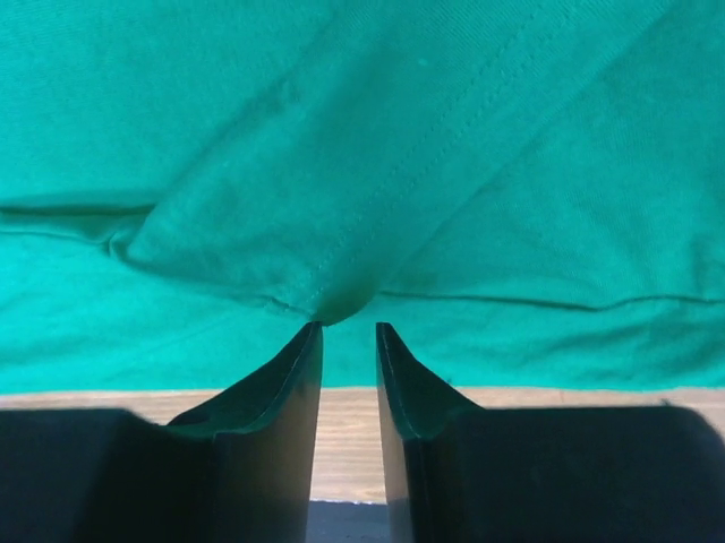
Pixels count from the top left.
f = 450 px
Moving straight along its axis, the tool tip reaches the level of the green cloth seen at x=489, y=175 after 1.9 cm.
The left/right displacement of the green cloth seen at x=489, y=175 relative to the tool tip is 4.1 cm to the right.
